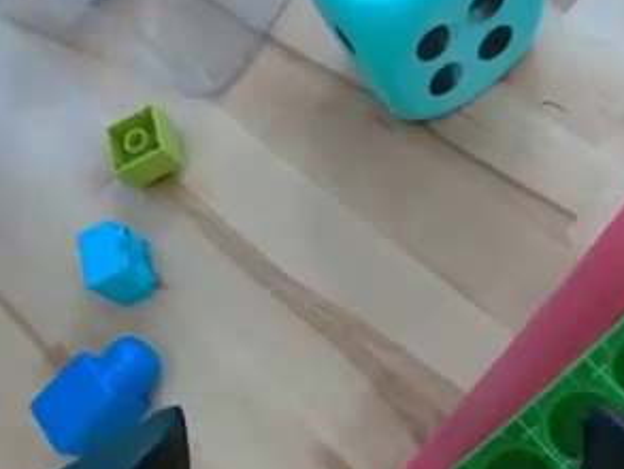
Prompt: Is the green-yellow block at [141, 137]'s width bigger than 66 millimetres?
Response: Nope

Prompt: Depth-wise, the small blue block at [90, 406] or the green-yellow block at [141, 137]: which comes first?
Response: Between the small blue block at [90, 406] and the green-yellow block at [141, 137], the one more in the foreground is the small blue block.

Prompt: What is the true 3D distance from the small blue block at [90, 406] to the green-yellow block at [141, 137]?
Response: In the real scene, the small blue block at [90, 406] and the green-yellow block at [141, 137] are separated by 5.9 inches, point to point.

